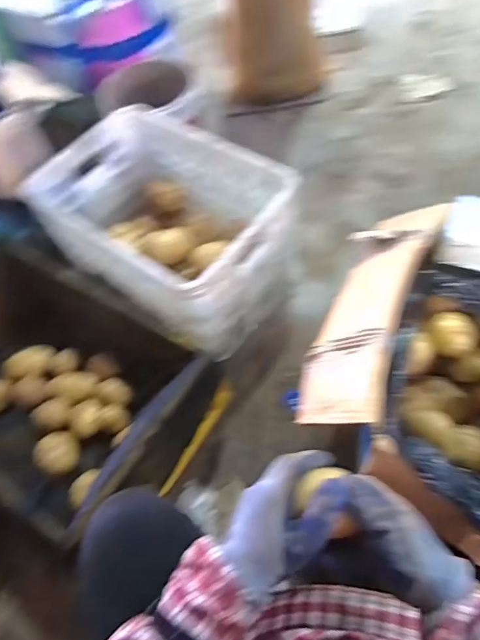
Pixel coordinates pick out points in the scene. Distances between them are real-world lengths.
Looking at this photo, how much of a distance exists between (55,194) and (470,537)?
3.379 ft

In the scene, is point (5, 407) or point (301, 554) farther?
point (5, 407)

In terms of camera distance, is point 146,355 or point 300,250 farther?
point 300,250

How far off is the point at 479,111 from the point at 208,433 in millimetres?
1454

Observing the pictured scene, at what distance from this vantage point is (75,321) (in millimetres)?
1196

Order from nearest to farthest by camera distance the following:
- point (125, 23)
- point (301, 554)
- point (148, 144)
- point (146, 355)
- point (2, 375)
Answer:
point (301, 554)
point (146, 355)
point (2, 375)
point (148, 144)
point (125, 23)

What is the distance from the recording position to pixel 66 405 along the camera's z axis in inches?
36.96

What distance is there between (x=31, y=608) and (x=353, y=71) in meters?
1.75

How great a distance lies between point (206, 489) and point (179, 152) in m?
0.81

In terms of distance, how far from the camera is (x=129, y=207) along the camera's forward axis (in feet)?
3.72

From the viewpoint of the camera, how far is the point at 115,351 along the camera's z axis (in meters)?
0.96

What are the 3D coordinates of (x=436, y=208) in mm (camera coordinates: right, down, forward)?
(344, -193, 763)

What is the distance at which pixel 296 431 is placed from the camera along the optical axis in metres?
0.92

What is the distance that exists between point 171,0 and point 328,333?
125.6 cm

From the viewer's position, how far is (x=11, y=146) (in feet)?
3.31

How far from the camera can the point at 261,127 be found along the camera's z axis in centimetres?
165.9

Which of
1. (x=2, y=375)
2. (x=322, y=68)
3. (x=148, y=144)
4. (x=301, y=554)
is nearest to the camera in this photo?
(x=301, y=554)

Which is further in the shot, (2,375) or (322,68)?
(322,68)

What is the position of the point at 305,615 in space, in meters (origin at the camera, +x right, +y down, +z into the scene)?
(0.082, 0.370, 0.510)

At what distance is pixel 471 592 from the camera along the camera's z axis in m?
0.33

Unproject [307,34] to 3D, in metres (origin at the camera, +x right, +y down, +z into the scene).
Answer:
(0.218, -0.895, 1.454)

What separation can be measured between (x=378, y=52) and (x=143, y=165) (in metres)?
1.07

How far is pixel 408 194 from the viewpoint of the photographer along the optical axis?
1263mm
